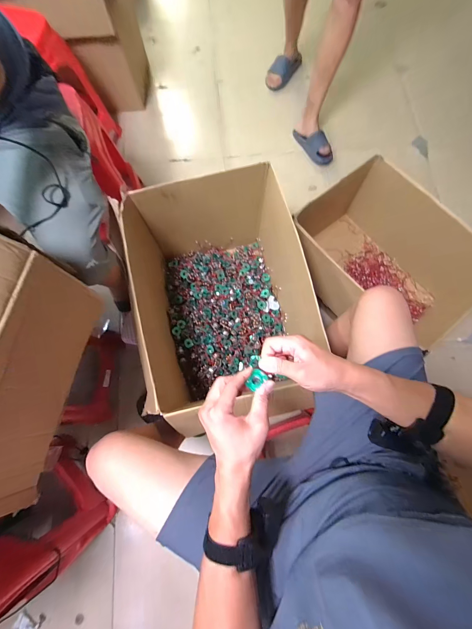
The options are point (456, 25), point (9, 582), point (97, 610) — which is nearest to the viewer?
point (9, 582)

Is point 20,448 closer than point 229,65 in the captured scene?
Yes

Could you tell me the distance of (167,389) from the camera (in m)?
0.878

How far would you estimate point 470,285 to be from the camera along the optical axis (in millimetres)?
1240

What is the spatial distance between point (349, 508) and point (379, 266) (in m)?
1.073

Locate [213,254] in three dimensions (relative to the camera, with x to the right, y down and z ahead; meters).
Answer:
(-0.100, -0.263, 1.167)

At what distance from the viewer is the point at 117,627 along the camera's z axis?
2.844 ft

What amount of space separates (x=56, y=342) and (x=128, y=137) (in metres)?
1.323

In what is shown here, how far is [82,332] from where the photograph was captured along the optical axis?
0.585 m

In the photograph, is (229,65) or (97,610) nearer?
(97,610)

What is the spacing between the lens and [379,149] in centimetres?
143.8

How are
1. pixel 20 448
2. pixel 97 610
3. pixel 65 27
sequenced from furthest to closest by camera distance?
pixel 65 27
pixel 97 610
pixel 20 448

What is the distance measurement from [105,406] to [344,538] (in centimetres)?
99.0

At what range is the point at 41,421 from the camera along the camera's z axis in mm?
518

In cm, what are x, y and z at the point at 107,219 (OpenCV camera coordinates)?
(-42.6, -31.4, 87.6)

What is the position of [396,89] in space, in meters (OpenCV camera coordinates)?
(0.909, -1.273, 1.539)

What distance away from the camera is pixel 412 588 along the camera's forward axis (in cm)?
20.4

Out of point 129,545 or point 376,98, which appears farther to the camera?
point 376,98

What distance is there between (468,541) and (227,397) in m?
0.257

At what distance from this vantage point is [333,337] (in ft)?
2.500

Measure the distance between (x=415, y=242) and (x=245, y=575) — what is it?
5.262 feet

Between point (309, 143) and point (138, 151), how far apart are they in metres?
0.880

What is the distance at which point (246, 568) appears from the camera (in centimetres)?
30.5
